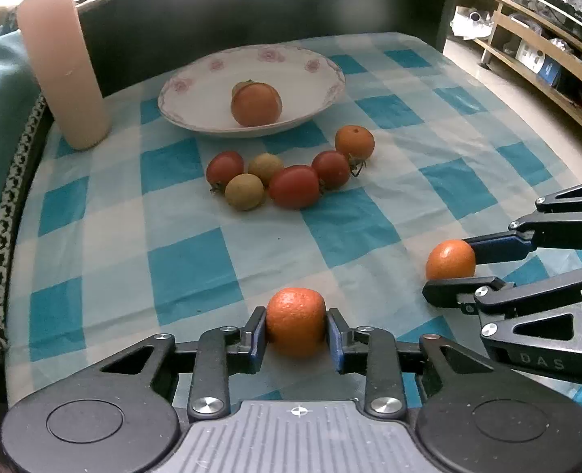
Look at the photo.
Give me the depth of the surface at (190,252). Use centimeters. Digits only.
18.6
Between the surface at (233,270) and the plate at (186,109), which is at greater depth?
plate at (186,109)
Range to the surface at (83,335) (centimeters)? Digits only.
15.1
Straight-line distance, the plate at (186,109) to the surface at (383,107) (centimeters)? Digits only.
19.0
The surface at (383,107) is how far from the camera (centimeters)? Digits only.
27.4
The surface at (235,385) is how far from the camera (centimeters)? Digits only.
14.1
